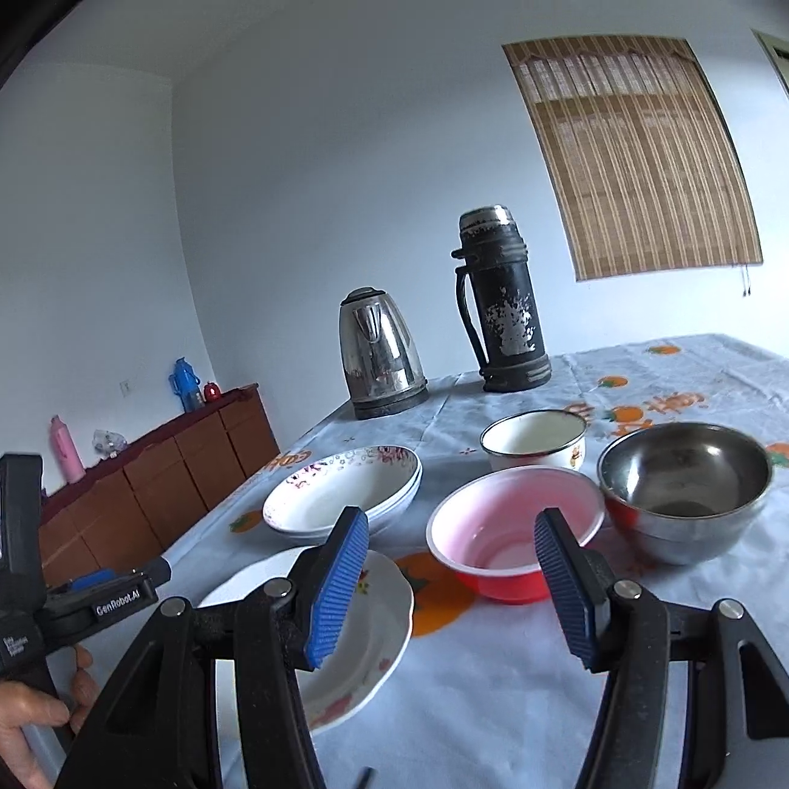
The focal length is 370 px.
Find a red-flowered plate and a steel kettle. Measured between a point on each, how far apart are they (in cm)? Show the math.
Red-flowered plate: pixel (376, 631), depth: about 20.5 cm
Steel kettle: pixel (382, 368), depth: about 70.6 cm
Difference in the image plane: about 24.3 cm
Depth difference = 70.6 - 20.5 = 50.1 cm
Total distance = sqrt(difference in the image plane^2 + depth difference^2) = sqrt(24.3^2 + 50.1^2) = 55.7 cm
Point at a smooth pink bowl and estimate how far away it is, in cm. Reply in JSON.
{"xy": [480, 532], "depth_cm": 27.4}
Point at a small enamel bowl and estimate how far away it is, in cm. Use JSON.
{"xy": [548, 437], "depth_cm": 39.2}
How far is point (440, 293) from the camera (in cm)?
191.1
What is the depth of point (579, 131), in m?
1.45
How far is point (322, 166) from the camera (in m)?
1.75
